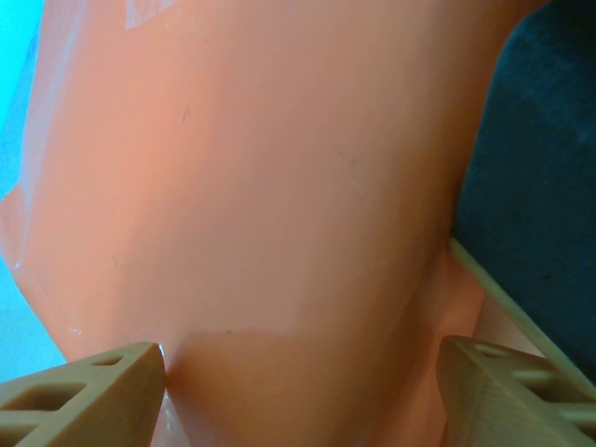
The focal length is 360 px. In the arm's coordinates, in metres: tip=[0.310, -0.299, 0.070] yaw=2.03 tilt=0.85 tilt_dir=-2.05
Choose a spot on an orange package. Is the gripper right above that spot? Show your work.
Orange package: pixel (279, 186)
Spot straight below the gripper: (297, 353)
Offset right in the image ≈ 0.003 m
Offset up in the image ≈ 0.041 m
Image right, in the arm's axes = (cos(yaw), sin(yaw)) = (cos(2.03), sin(2.03)) = (-0.443, 0.896)
Image up, in the arm's axes = (-sin(yaw), cos(yaw)) = (-0.896, -0.443)
Move = offset right · image right + offset up · image up = 0.003 · (-0.443, 0.896) + 0.041 · (-0.896, -0.443) = (-0.038, -0.015) m
Target = tip + move = (0.310, -0.299) + (-0.038, -0.015) = (0.272, -0.314) m
Distance to move = √((-0.038)² + (-0.015)²) = 0.041 m
Lined up (within 0.02 m)? 0.041 ≥ 0.02, so no
